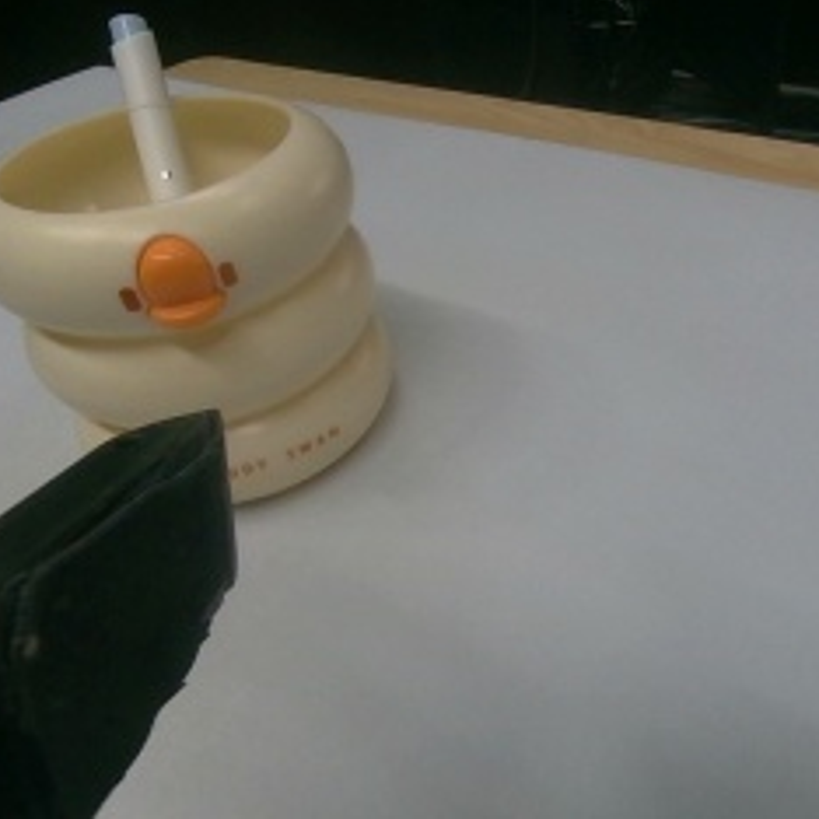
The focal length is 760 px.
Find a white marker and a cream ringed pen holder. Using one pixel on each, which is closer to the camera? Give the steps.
White marker: pixel (134, 50), depth ≈ 22.1 cm
Cream ringed pen holder: pixel (194, 302), depth ≈ 18.0 cm
Depths: 18.0 < 22.1
Closer to the camera: cream ringed pen holder
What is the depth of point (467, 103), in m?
0.539
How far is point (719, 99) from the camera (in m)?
1.869
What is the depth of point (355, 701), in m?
0.187
